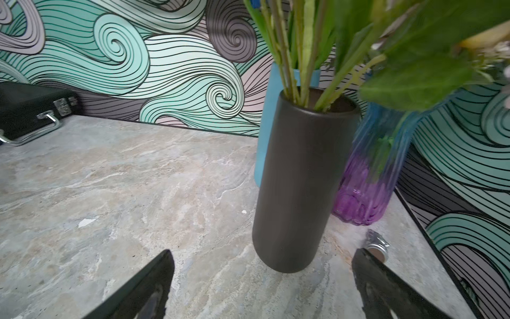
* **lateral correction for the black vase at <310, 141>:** Right
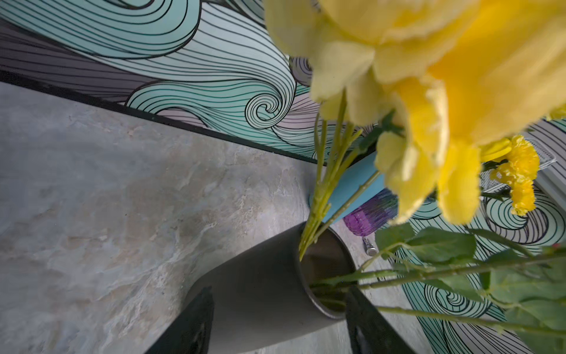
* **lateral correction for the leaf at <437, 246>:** Right
